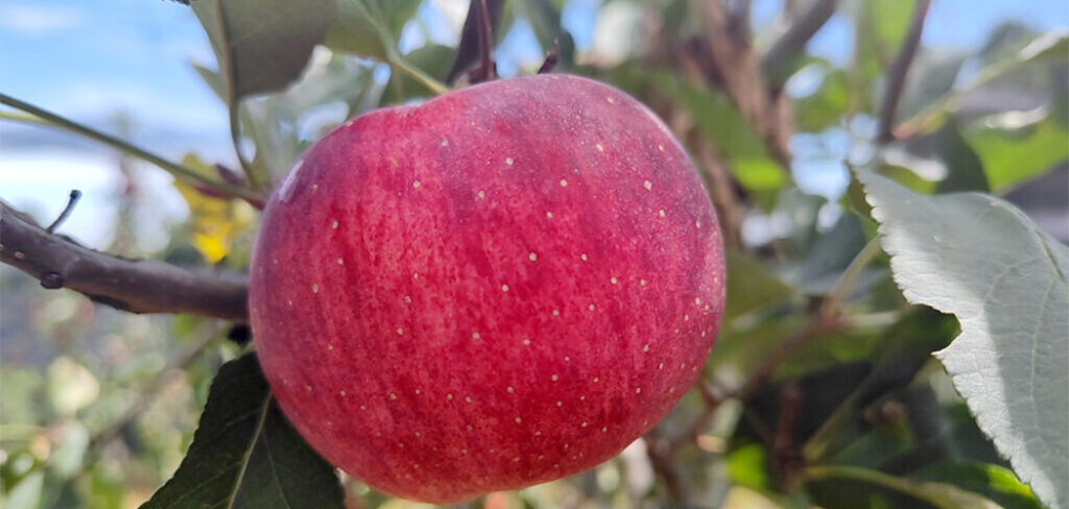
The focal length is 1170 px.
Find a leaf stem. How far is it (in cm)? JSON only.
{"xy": [850, 275], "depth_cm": 26.9}
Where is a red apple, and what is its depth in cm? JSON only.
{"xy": [487, 286], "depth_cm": 19.8}
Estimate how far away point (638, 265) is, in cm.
20.3
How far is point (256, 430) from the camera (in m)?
0.233
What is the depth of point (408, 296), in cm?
19.9
